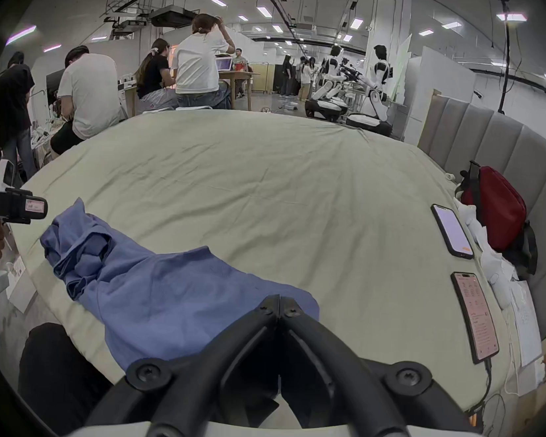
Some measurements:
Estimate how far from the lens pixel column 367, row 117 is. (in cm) Looks like 231.8 centimeters.
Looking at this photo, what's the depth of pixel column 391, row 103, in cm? Approximately 236.5 centimeters.
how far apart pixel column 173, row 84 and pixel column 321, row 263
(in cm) The distance is about 190.6 centimeters.
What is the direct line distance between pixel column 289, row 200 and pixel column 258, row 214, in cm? My estimate is 6.6 centimeters.
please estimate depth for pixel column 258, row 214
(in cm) Depth: 29.3 centimeters.
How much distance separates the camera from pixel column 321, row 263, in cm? It's 23.1 centimeters away.
